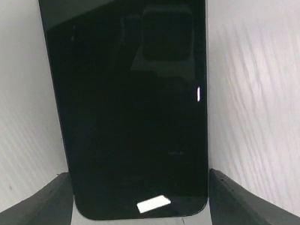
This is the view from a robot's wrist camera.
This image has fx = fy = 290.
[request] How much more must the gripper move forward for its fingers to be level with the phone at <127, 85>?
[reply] About 0.8 inches.
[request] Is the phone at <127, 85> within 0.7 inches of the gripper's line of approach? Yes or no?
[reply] no
